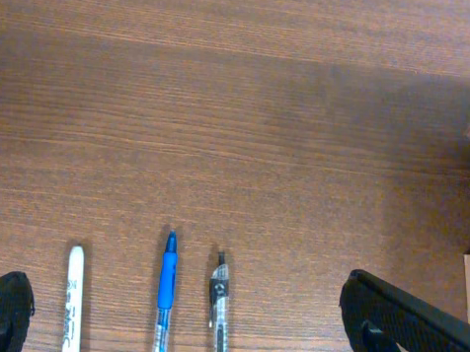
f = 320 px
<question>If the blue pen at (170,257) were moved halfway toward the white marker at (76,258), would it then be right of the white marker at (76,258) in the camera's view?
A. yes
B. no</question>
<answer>A</answer>
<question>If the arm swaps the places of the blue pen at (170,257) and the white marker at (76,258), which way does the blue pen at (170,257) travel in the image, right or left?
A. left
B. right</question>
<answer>A</answer>
